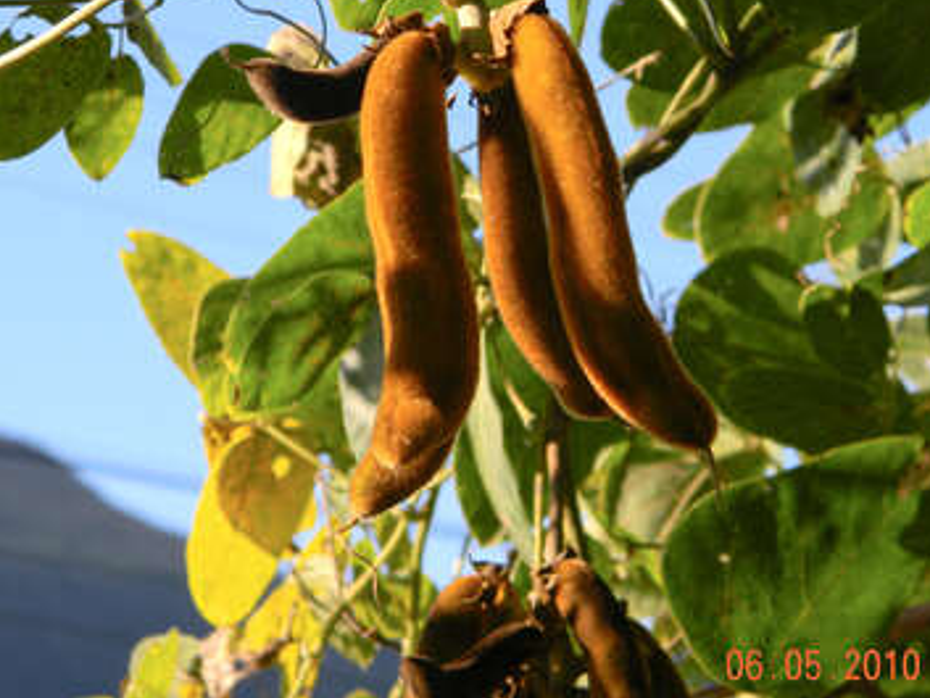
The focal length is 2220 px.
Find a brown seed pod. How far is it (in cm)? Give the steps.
Position in the image: (414, 272)
Edges: (414, 30), (414, 488)
Apparent size = 488 - 30 = 458 px
Physical size ≈ 8.3 cm
Depth = focal length · physical size / apparent size = 2220 · 8.3 / 458 = 40.2 cm
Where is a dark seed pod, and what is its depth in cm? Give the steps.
Position in the image: (309, 88)
Edges: (251, 88), (362, 88)
Apparent size = 362 - 251 = 111 px
Physical size ≈ 2.2 cm
Depth = focal length · physical size / apparent size = 2220 · 2.2 / 111 = 44.0 cm
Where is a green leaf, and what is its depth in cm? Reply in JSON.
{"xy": [804, 562], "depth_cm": 51.8}
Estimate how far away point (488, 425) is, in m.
0.558
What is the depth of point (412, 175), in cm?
40.7
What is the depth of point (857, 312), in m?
0.619
